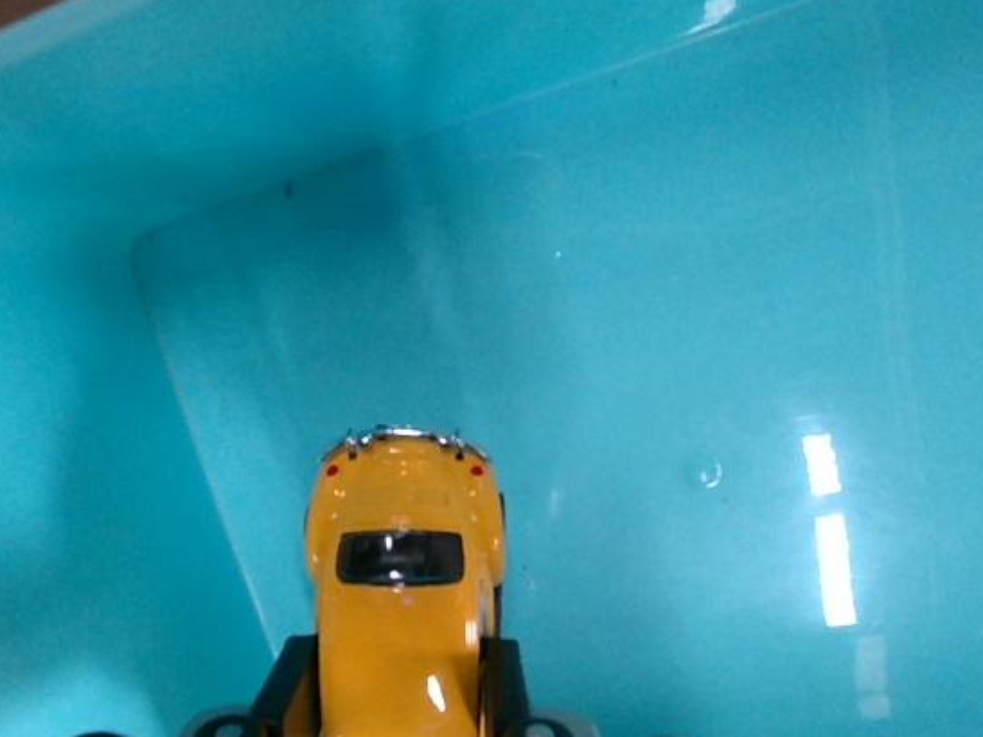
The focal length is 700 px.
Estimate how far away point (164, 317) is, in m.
0.215
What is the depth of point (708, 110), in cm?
17.3
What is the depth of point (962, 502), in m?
0.185
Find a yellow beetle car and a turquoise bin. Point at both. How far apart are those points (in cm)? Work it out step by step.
Yellow beetle car: at (405, 513), depth ≈ 14.2 cm
Turquoise bin: at (681, 245), depth ≈ 18.2 cm
Difference in the image plane ≈ 9.6 cm
Depth difference = 18.2 - 14.2 = 4.0 cm
Distance = √(difference in the image plane² + depth difference²) = √(9.6² + 4.0²) = 10.4 cm
